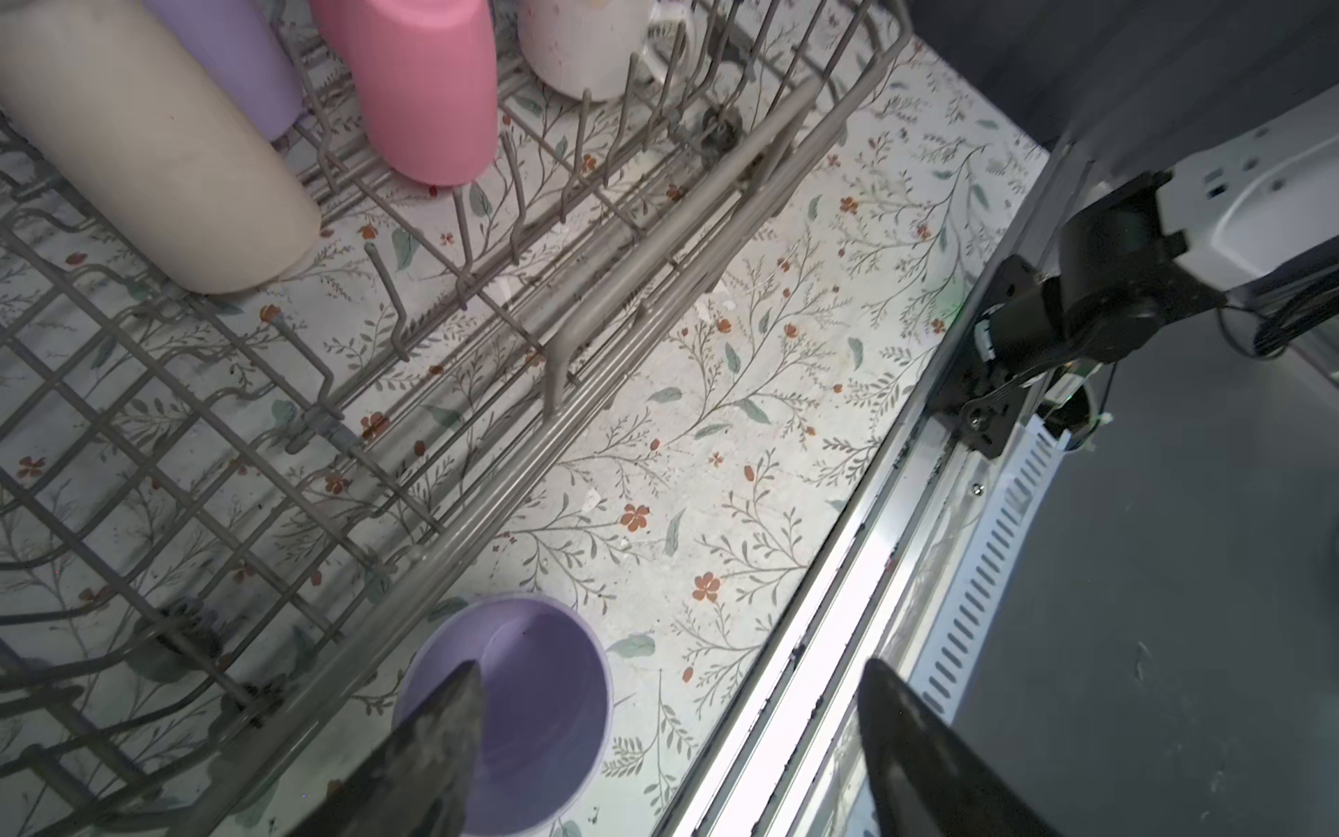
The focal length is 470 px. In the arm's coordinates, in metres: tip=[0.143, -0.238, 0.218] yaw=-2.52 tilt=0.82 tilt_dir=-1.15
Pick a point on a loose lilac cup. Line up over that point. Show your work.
Loose lilac cup: pixel (539, 696)
Spot straight below the gripper: (596, 624)
Gap right in the picture ≈ -0.031 m
Gap up in the picture ≈ -0.033 m
Picture right, in the arm's axes = (cos(yaw), sin(yaw)) = (cos(-2.52), sin(-2.52)) = (-0.813, -0.582)
Picture up, in the arm's axes = (-sin(yaw), cos(yaw)) = (0.582, -0.813)
Move = gap right · picture right + gap up · picture up = -0.031 · (-0.813, -0.582) + (-0.033) · (0.582, -0.813) = (0.006, 0.045) m
Goal = tip + move = (0.143, -0.238) + (0.006, 0.045) = (0.149, -0.193) m
Length of the move = √(0.006² + 0.045²) = 0.045 m
Lined up before moving (within 0.02 m)? 0.045 ≥ 0.02, so no
